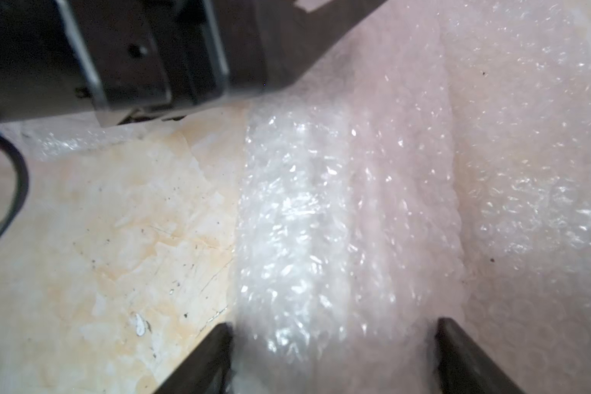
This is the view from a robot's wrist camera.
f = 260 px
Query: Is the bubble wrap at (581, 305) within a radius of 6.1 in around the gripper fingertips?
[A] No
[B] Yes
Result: [B] Yes
